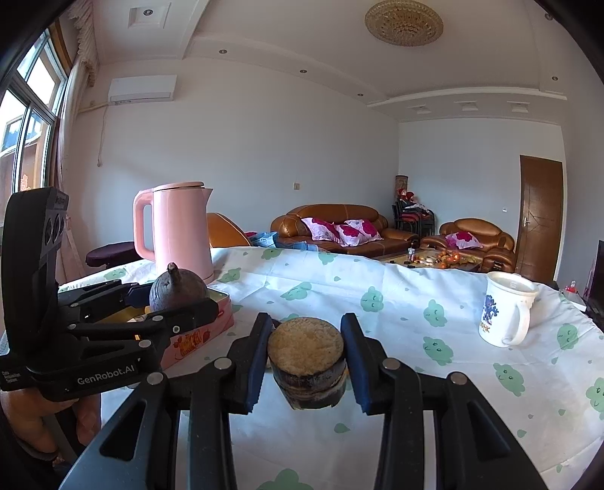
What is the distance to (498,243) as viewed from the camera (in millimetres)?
2561

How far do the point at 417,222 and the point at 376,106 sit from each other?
2293mm

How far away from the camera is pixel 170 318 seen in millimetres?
120

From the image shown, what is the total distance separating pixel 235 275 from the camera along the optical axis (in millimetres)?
524

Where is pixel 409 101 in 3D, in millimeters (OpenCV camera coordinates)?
(1806, -2722, 3009)

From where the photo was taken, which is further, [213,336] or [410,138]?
[410,138]

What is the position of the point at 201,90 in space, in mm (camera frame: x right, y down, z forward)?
(-1221, -1999, 1983)

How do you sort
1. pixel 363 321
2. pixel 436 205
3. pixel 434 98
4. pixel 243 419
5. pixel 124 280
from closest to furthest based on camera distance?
pixel 243 419 < pixel 363 321 < pixel 124 280 < pixel 434 98 < pixel 436 205

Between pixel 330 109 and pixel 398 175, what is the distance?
2092 millimetres

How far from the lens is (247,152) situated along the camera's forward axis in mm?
2556

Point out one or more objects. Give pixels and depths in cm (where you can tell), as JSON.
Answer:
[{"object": "purple fruit", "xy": [177, 288], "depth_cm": 14.1}, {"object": "cloud-print tablecloth", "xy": [436, 350], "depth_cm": 25.9}, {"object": "white mug", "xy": [506, 313]}, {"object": "dark brown stub", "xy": [308, 357], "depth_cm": 9.5}]

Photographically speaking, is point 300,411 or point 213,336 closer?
point 300,411

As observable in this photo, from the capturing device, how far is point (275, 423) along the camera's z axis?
0.167 m

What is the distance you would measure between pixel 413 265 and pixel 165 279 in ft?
6.152

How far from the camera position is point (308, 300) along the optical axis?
425 millimetres

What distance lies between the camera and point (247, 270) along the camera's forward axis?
1.724 ft

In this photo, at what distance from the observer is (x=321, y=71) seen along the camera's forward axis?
2.470 metres

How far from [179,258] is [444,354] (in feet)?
1.660
